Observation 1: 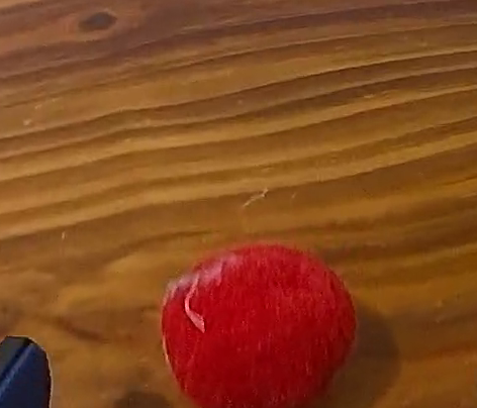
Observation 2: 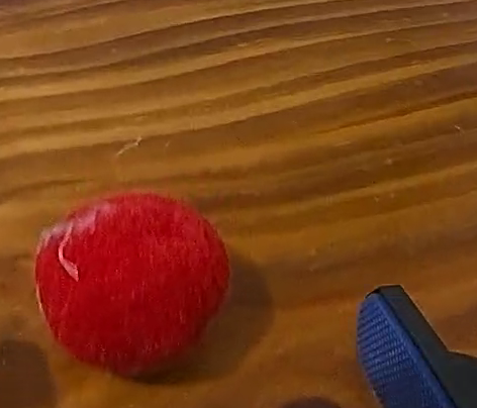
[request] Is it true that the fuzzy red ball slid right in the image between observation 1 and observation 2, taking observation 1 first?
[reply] no
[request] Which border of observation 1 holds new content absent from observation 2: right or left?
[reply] left
